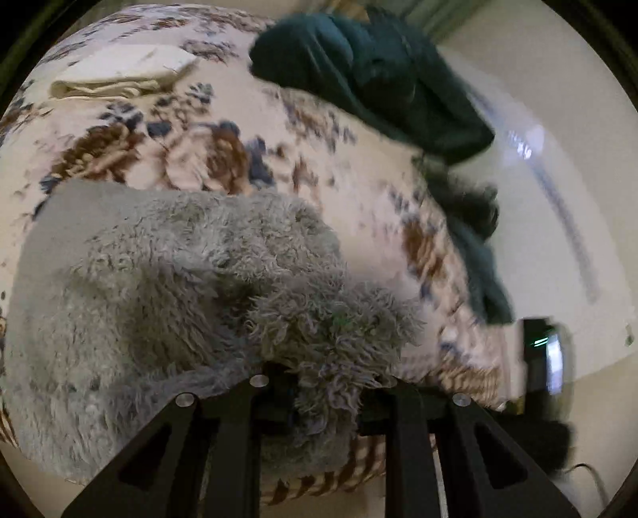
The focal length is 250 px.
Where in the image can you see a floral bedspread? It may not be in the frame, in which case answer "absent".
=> (247, 116)
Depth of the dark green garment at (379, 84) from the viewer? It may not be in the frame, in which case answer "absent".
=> 463 millimeters
